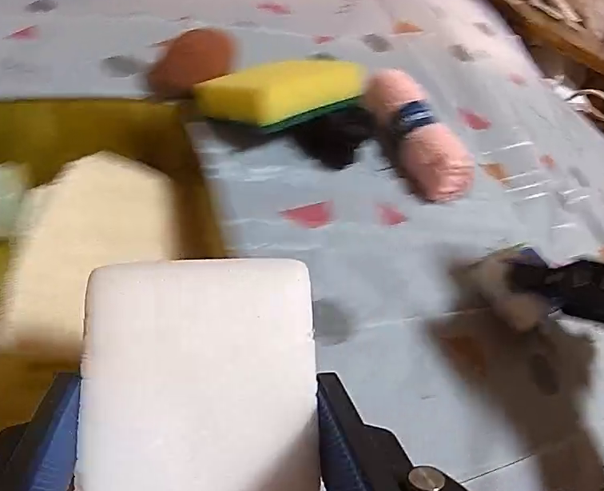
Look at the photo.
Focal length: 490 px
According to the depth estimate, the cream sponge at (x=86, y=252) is 0.202 m from the camera.
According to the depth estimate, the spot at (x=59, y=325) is 0.179 m from the camera.
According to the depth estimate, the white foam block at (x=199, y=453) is 0.099 m from the camera.
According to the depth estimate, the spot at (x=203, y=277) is 0.115 m from the camera.
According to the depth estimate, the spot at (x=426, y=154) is 0.355 m from the camera.
